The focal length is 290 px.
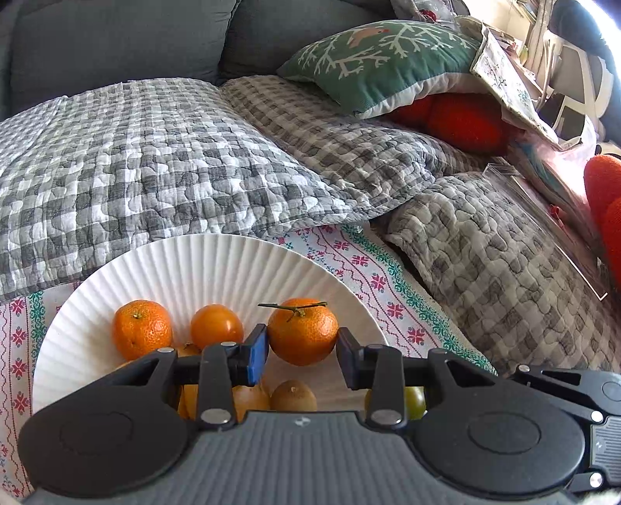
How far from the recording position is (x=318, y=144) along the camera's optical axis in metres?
0.34

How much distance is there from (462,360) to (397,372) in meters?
0.03

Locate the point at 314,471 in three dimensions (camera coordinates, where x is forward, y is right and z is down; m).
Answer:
(0.045, 0.002, 0.039)

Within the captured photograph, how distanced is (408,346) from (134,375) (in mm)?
195

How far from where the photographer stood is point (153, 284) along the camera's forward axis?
6.92 inches

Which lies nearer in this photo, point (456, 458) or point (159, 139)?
point (456, 458)

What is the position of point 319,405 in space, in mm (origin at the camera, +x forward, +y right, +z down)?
(154, 10, 81)

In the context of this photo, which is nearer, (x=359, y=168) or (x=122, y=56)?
(x=359, y=168)

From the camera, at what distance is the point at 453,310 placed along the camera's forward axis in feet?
0.82

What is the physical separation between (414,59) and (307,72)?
0.649 feet

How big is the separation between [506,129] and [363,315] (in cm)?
44.1

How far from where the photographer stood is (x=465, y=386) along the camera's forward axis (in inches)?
3.01

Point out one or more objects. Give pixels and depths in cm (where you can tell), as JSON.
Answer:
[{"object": "green cushion", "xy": [380, 62], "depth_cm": 30.9}, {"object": "smooth orange tomato", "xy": [216, 325], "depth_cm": 15.2}, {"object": "mandarin", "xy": [303, 332], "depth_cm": 13.6}, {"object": "checked quilt", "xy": [136, 163], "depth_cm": 22.0}, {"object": "brown kiwi", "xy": [293, 395], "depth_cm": 13.7}, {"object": "green tomato", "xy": [414, 402]}]

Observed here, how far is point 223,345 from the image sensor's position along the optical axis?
0.337ft

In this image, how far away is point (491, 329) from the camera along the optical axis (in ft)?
0.73

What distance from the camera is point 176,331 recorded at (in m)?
0.17

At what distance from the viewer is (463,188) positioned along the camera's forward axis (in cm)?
28.4

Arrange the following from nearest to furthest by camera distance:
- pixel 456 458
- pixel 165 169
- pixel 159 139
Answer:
pixel 456 458
pixel 165 169
pixel 159 139
